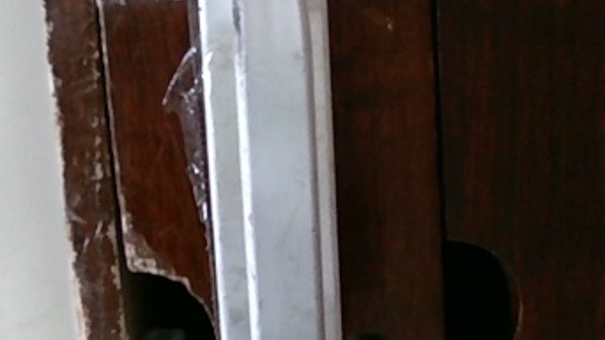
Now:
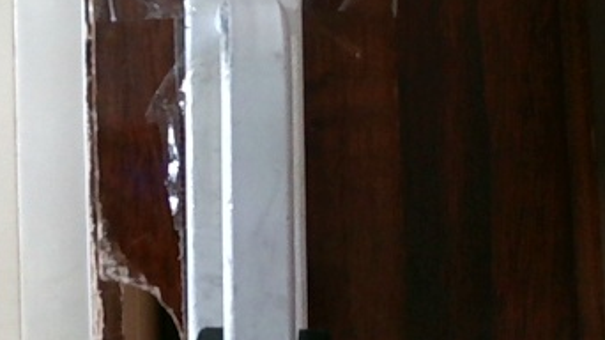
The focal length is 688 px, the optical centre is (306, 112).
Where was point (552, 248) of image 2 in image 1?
out of view
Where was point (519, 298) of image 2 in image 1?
out of view
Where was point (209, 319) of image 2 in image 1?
moved
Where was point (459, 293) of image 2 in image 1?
out of view
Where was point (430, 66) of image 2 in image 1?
out of view
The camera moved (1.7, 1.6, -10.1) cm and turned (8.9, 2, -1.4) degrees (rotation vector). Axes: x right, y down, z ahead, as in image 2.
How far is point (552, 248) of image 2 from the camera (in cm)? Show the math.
In image 1: out of view, so can't triangulate
Depth: about 29.0 cm
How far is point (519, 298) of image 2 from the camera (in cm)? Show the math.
In image 1: out of view, so can't triangulate
Depth: about 28.7 cm
